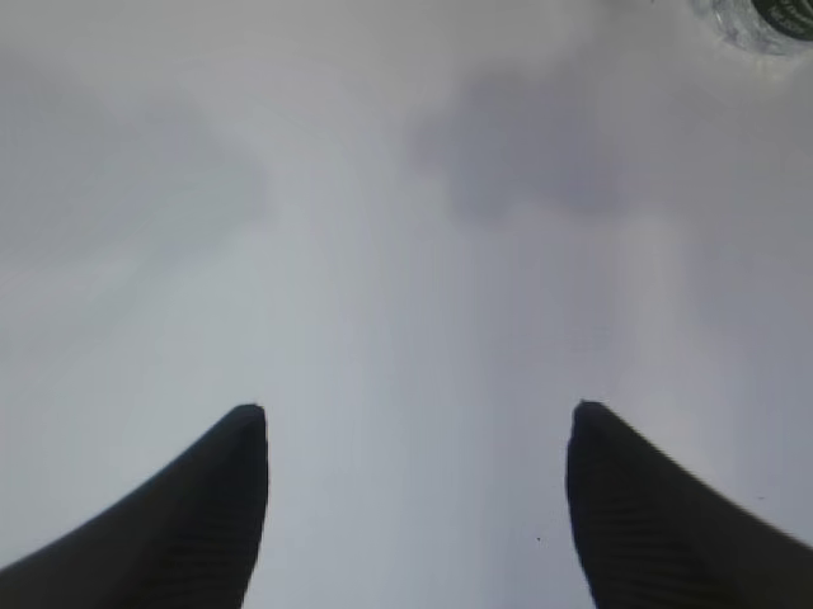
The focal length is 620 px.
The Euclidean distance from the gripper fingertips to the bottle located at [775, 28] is 0.239 m.
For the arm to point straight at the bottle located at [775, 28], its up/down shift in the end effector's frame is 0.078 m up.
